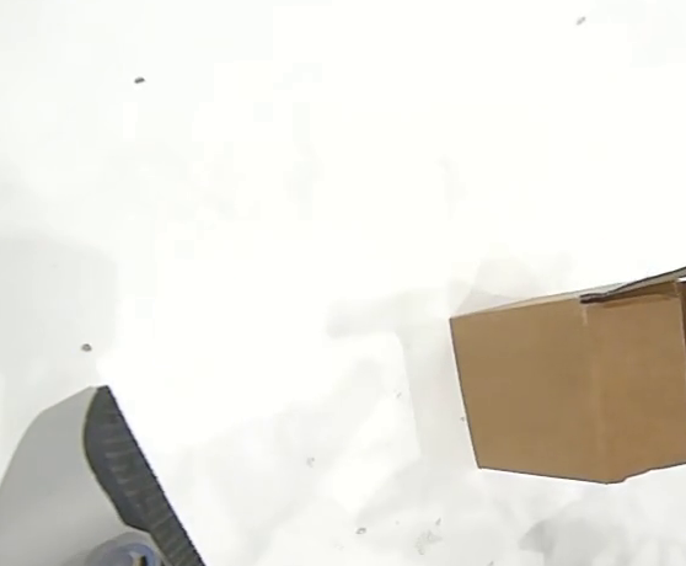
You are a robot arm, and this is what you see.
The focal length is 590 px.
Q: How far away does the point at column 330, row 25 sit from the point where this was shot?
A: 279 mm
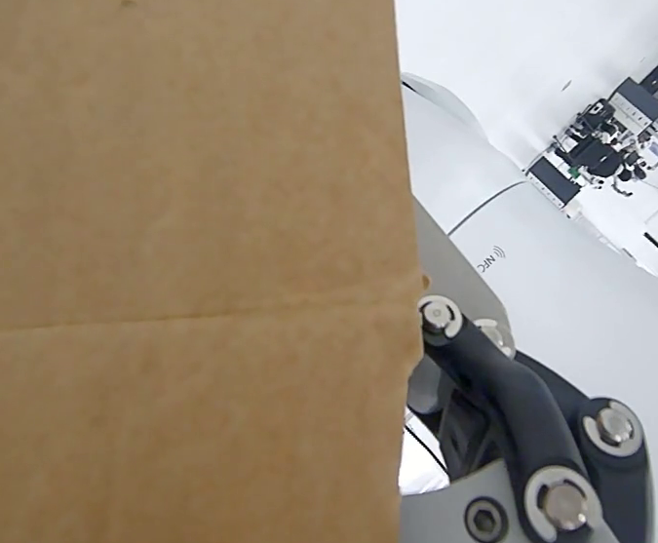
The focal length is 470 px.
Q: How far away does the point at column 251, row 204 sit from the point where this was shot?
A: 69 mm
